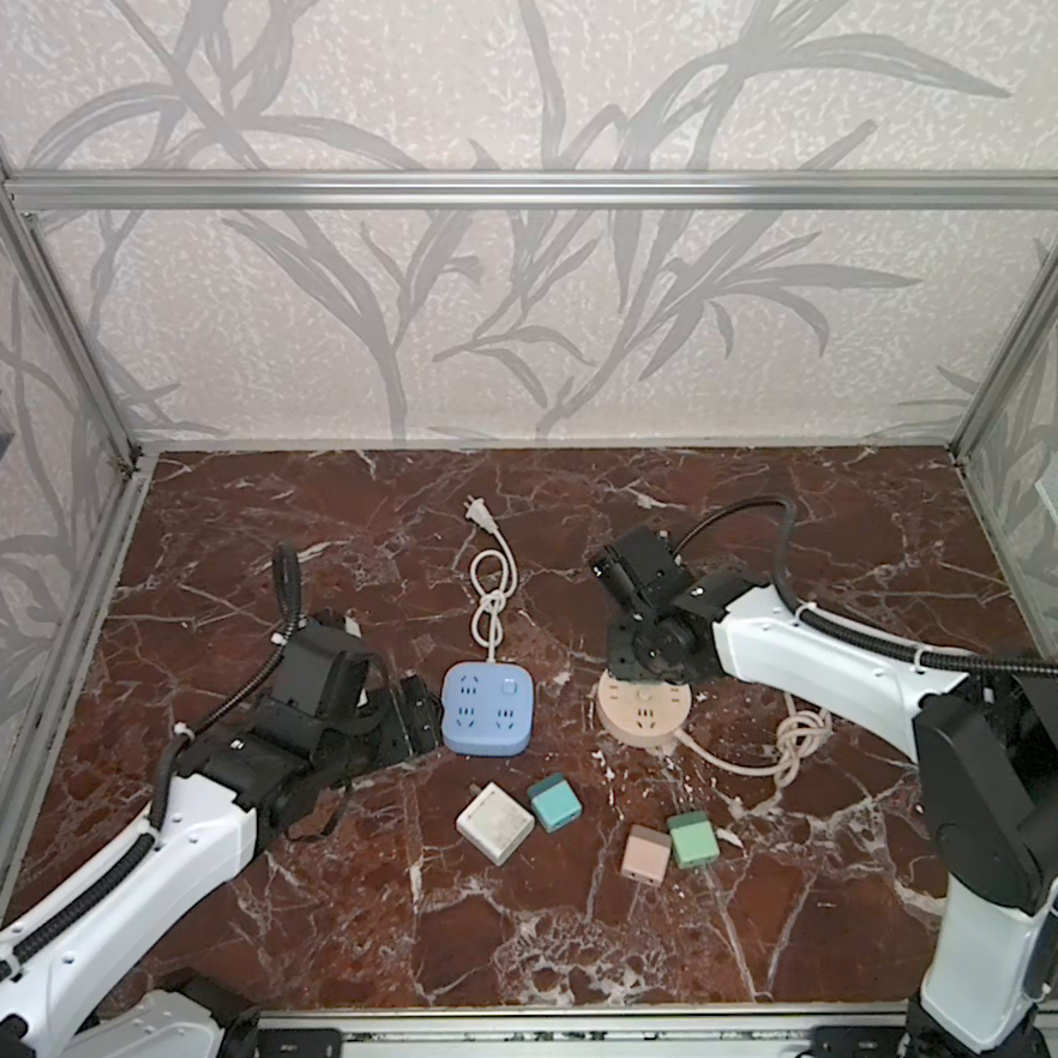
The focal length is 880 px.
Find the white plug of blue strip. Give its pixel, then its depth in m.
(476, 510), 1.144 m
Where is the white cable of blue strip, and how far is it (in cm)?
(492, 575), 110.2 cm
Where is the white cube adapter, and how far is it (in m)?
(496, 824), 0.867 m
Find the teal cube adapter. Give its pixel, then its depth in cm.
(558, 804), 89.3 cm
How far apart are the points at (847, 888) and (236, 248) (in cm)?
95.7
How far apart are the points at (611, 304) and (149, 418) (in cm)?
65.9
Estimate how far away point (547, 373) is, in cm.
119.4
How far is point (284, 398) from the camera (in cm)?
122.2
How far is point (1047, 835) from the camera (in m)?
0.496
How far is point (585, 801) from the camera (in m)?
0.908
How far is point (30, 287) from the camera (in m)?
1.036
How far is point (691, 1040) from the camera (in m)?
0.784
